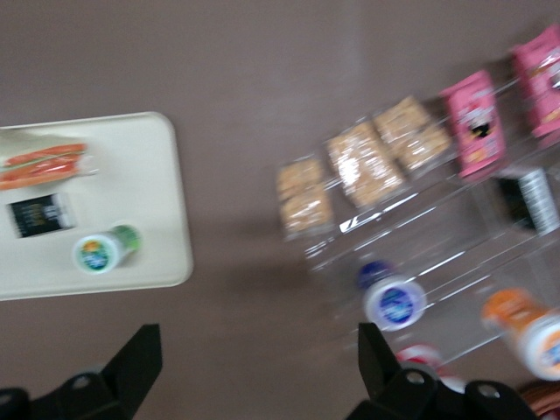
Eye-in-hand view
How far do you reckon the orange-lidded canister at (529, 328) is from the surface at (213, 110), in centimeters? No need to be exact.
46cm
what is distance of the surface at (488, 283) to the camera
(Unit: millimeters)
526mm
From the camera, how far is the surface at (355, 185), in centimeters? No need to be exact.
47cm
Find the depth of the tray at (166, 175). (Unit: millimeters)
511mm
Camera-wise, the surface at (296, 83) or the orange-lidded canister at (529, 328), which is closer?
the orange-lidded canister at (529, 328)
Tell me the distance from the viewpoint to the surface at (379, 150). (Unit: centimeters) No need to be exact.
46cm
